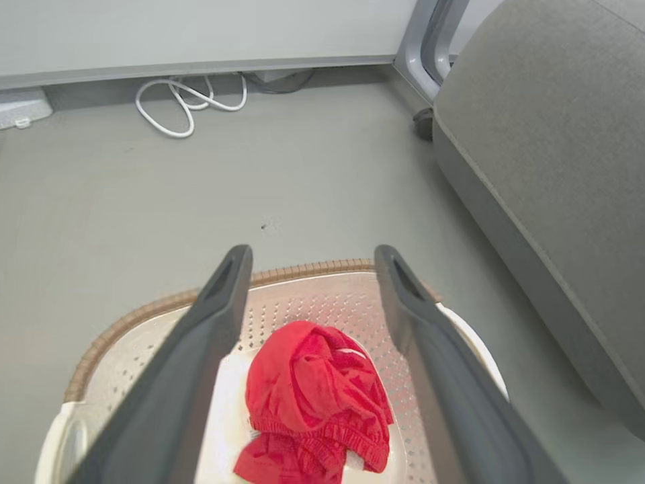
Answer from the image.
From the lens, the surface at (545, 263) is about 38.2 cm away.
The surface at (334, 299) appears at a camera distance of 33.0 cm.
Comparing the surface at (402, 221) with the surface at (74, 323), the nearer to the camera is the surface at (74, 323).
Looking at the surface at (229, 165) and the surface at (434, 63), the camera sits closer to the surface at (229, 165).
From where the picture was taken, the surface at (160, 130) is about 54.2 cm away.
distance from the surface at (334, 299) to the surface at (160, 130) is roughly 43.0 cm
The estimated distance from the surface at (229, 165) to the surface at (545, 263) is 46.9 cm.
